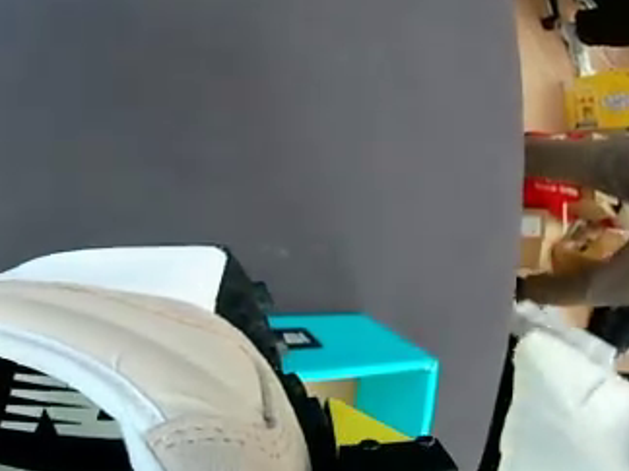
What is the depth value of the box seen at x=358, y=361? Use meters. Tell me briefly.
The box seen at x=358, y=361 sits 0.298 m from the camera.

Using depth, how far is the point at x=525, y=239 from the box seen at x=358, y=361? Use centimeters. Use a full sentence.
Measured in 3D, the distance from the point at x=525, y=239 to the box seen at x=358, y=361 is 138.1 cm.

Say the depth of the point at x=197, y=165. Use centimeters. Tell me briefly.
The depth of the point at x=197, y=165 is 37.3 cm.

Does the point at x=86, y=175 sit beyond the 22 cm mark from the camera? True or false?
true

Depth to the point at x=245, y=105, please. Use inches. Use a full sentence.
In camera coordinates, the point at x=245, y=105 has a depth of 15.0 in.

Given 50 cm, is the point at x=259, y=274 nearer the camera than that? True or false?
true

